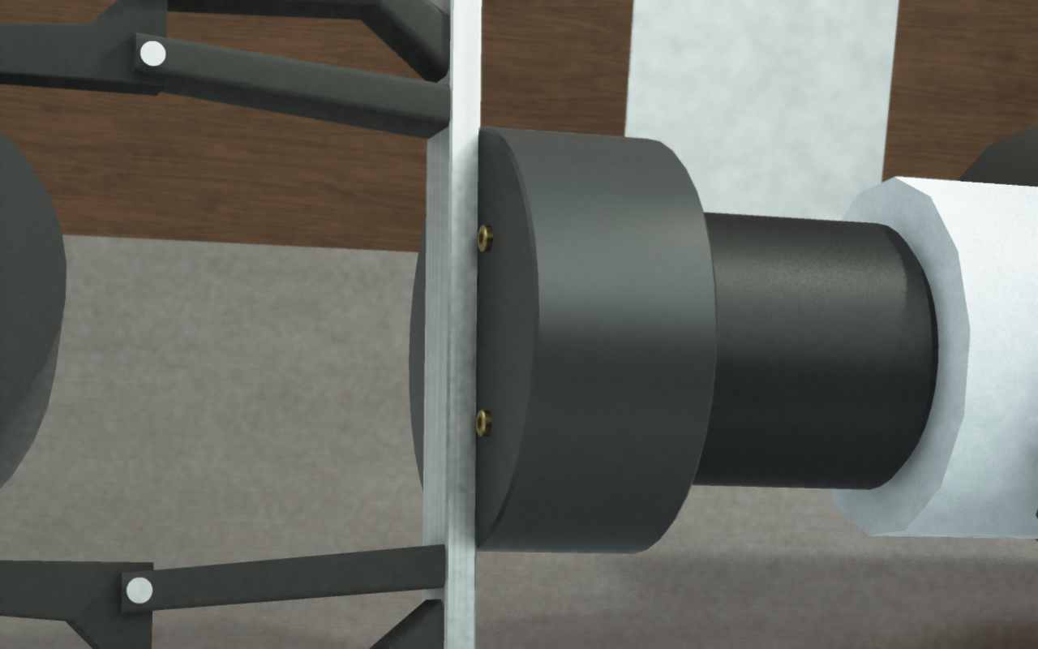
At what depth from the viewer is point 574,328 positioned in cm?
42.2

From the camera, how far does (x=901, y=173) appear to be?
4059mm

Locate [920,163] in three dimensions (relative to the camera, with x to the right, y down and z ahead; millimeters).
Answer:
(669, -268, 4050)

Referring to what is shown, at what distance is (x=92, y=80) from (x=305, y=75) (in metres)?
0.04

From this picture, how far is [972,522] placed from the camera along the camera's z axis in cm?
47.4

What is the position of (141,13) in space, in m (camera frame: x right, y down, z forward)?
(-0.068, -0.056, 0.440)

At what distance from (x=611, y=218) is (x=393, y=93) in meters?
0.05

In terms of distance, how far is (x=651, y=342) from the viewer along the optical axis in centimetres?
42.7

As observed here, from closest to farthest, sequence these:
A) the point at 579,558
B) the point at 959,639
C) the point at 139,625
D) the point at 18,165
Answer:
the point at 18,165, the point at 139,625, the point at 959,639, the point at 579,558

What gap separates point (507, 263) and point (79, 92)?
3924 millimetres

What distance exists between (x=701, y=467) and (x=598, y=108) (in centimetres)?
368.1

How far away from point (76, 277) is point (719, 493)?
264mm

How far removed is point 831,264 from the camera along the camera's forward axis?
1.506 ft

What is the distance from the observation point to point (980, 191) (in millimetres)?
481

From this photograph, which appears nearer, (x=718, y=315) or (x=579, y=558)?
(x=718, y=315)

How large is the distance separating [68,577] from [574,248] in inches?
4.15

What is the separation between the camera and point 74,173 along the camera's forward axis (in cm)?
430.3

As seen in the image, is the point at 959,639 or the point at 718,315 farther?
the point at 959,639

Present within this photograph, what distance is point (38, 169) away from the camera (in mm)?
4313

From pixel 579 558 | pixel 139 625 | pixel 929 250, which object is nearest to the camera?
pixel 139 625

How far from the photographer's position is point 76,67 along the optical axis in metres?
0.43

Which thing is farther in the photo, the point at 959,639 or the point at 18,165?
the point at 959,639

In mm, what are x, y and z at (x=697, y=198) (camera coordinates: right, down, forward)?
(32, -23, 441)
